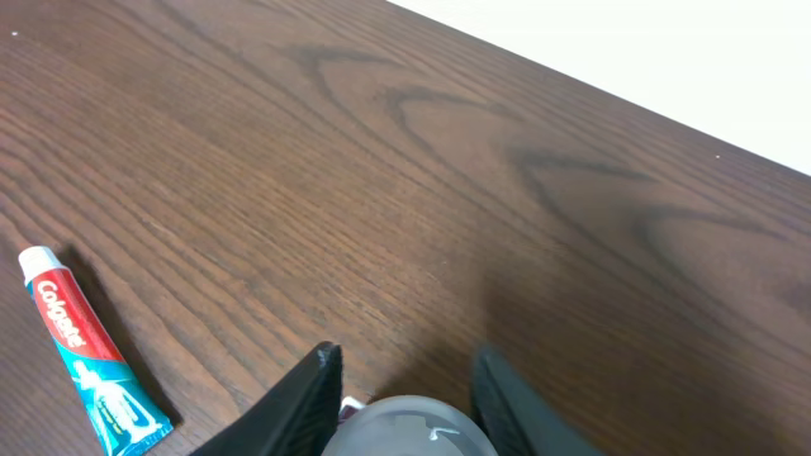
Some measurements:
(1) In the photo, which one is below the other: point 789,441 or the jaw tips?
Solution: point 789,441
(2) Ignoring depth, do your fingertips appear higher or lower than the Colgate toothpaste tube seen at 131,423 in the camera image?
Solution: higher
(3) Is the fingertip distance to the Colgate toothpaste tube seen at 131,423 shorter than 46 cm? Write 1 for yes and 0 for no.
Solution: 1
